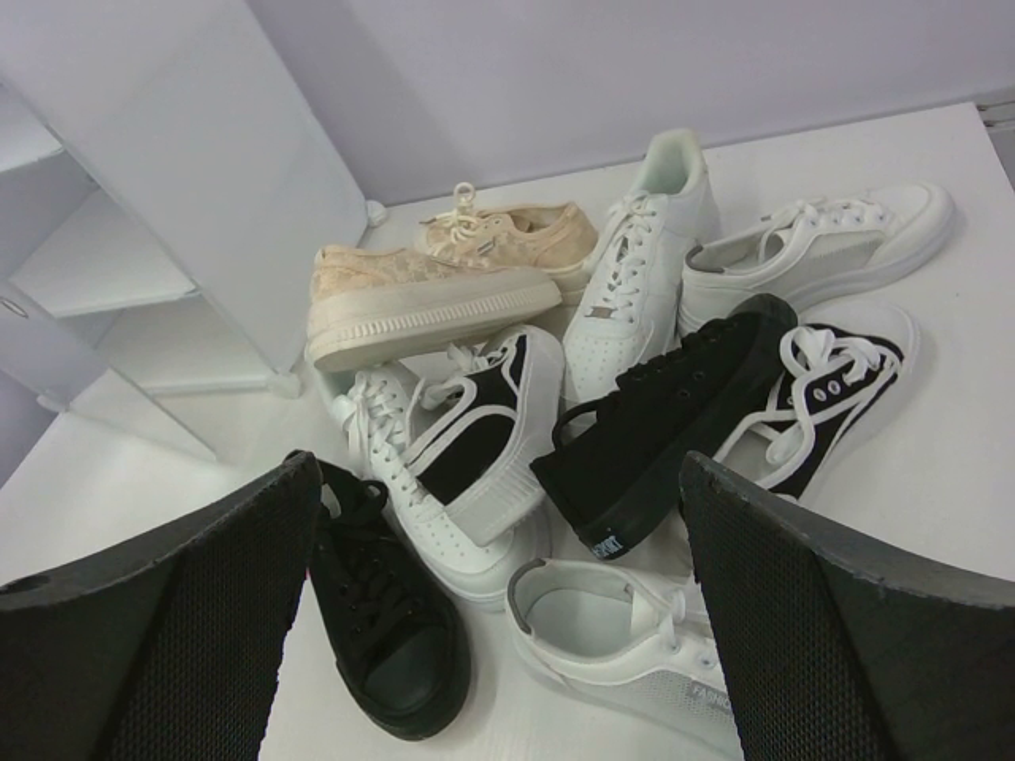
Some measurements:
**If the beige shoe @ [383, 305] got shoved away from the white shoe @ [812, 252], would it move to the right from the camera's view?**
no

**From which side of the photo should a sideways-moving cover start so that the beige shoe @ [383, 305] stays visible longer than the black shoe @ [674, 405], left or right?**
right

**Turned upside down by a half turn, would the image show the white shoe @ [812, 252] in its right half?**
no

